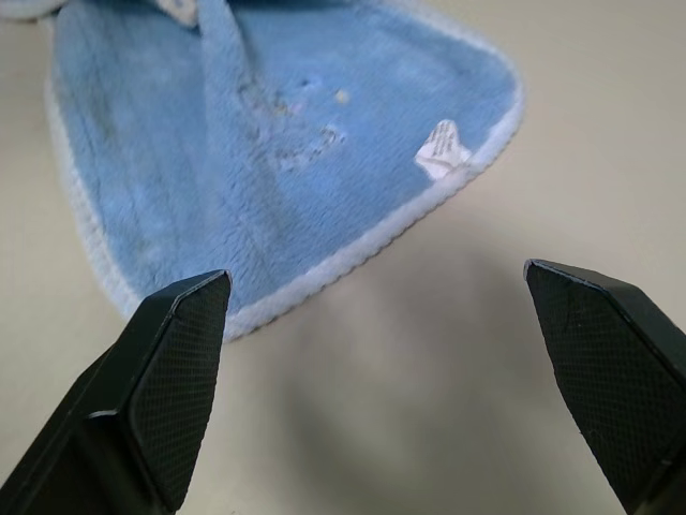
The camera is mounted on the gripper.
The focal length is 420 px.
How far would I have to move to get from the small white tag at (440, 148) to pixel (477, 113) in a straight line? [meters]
0.03 meters
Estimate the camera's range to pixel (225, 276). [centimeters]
10 centimeters
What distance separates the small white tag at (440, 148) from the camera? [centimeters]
17 centimeters
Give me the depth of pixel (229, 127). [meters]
0.18 meters
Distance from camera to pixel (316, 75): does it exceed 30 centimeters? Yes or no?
no
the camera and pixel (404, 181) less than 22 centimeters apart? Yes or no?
yes
